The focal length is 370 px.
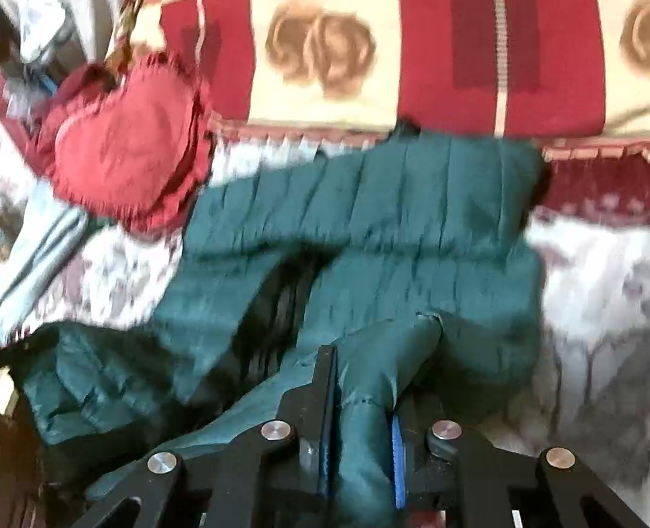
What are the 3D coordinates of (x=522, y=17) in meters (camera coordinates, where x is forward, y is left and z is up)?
(0.338, -0.241, 0.310)

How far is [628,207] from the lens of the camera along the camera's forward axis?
0.992 feet

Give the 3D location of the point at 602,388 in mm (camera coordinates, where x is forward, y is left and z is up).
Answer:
(196, -194, -89)

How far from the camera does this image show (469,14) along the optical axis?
373 mm

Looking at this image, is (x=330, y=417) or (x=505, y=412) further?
(x=505, y=412)

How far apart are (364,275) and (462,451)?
0.268 m

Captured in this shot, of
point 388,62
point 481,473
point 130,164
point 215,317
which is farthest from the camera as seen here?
point 130,164

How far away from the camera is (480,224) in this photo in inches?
11.60

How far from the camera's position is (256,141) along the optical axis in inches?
24.20

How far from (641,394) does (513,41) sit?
1.357ft

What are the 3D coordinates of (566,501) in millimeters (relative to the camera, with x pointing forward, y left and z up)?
(48, -45, -46)

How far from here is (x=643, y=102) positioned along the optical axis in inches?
11.00

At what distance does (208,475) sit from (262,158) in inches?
24.01

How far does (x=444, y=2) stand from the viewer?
381mm

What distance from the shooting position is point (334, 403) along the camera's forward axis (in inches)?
3.72

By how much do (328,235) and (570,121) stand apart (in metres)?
0.324

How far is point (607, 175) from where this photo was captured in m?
0.336

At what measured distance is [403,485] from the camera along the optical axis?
0.067m

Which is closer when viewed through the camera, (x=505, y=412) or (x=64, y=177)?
(x=505, y=412)

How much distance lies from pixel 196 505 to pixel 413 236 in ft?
0.926

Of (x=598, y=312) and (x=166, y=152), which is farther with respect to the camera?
(x=166, y=152)

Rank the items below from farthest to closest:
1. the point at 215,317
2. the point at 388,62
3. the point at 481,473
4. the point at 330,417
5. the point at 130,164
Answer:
the point at 130,164 → the point at 388,62 → the point at 215,317 → the point at 330,417 → the point at 481,473

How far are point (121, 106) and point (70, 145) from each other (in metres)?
0.153
